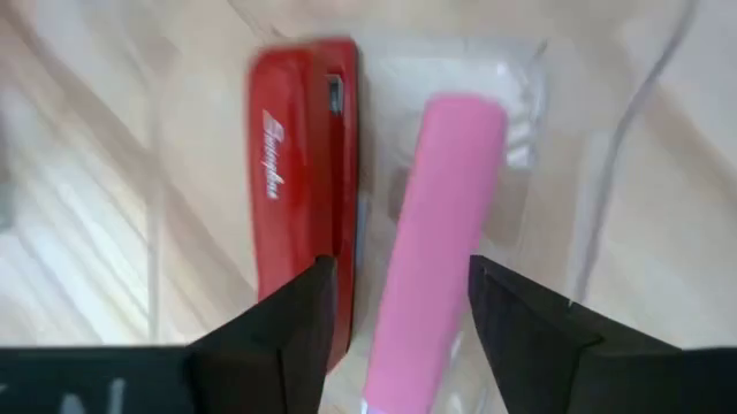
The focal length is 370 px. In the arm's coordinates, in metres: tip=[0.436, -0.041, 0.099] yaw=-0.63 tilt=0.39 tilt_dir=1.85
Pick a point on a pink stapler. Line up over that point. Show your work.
Pink stapler: at (438, 240)
Spot straight below the gripper: (424, 253)
Gap right in the picture ≈ 0.005 m
Gap up in the picture ≈ 0.005 m
Picture right, in the arm's axes = (cos(yaw), sin(yaw)) = (cos(-0.63), sin(-0.63)) = (0.808, -0.589)
Picture up, in the arm's axes = (-sin(yaw), cos(yaw)) = (0.589, 0.808)
Move = gap right × picture right + gap up × picture up = 0.005 × (0.808, -0.589) + 0.005 × (0.589, 0.808) = (0.007, 0.001) m
New position = tip + move = (0.436, -0.041) + (0.007, 0.001) = (0.443, -0.040) m
Distance to move = √(0.007² + 0.001²) = 0.007 m
Lined up already (within 0.02 m)? 0.007 < 0.02, so yes
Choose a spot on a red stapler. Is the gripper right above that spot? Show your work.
Red stapler: at (302, 197)
Spot straight below the gripper: (424, 253)
Gap right in the picture ≈ -0.056 m
Gap up in the picture ≈ 0.019 m
Picture right, in the arm's axes = (cos(yaw), sin(yaw)) = (cos(-0.63), sin(-0.63)) = (0.808, -0.589)
Picture up, in the arm's axes = (-sin(yaw), cos(yaw)) = (0.589, 0.808)
Move = gap right × picture right + gap up × picture up = -0.056 × (0.808, -0.589) + 0.019 × (0.589, 0.808) = (-0.034, 0.048) m
New position = tip + move = (0.436, -0.041) + (-0.034, 0.048) = (0.402, 0.007) m
Distance to move = √((-0.034)² + 0.048²) = 0.059 m
Lined up (within 0.02 m)? 0.059 ≥ 0.02, so no
